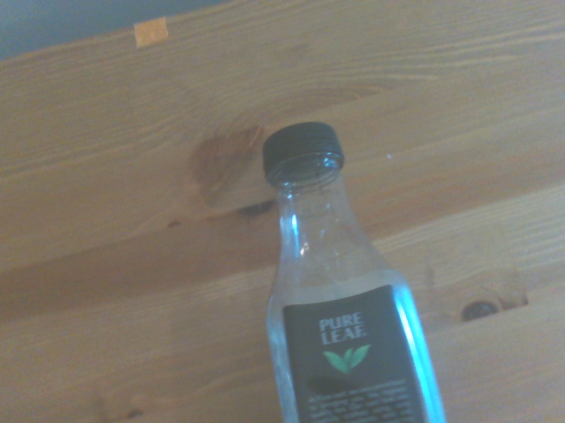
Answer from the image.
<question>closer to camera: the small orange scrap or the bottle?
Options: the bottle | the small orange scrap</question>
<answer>the bottle</answer>
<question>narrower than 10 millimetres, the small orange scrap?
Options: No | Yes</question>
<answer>No</answer>
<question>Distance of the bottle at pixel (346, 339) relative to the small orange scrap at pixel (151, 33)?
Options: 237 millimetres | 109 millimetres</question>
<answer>237 millimetres</answer>
